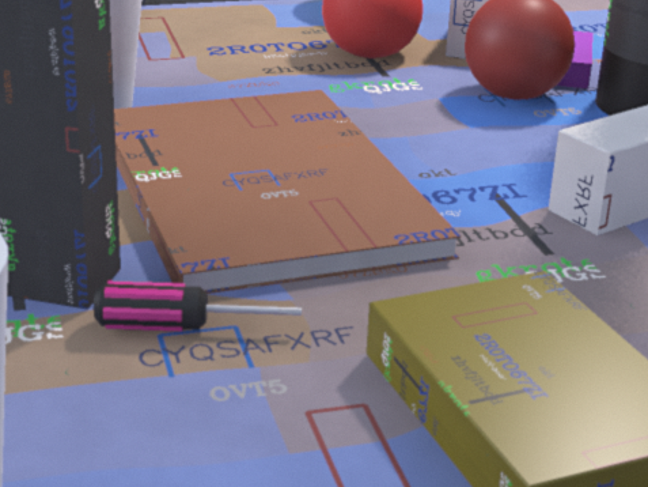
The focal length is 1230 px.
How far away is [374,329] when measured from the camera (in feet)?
1.697

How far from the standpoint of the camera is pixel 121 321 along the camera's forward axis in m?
0.532

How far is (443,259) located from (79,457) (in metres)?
0.223

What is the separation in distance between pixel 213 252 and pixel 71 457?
0.486 feet

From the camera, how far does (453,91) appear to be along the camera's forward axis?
816 mm

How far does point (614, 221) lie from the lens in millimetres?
641

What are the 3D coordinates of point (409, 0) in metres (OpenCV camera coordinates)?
(0.058, -0.165, 0.837)

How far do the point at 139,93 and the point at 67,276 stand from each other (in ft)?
0.890

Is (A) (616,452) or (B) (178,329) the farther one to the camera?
(B) (178,329)

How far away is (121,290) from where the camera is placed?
53.1 centimetres

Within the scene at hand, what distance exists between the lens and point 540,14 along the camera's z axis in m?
0.765

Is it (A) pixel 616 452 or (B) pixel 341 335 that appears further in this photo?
(B) pixel 341 335

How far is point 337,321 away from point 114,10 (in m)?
0.270

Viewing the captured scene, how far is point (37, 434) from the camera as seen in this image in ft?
1.547

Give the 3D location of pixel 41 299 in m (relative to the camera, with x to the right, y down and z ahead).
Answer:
(-0.129, 0.026, 0.557)

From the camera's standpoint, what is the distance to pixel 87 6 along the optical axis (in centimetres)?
50.3
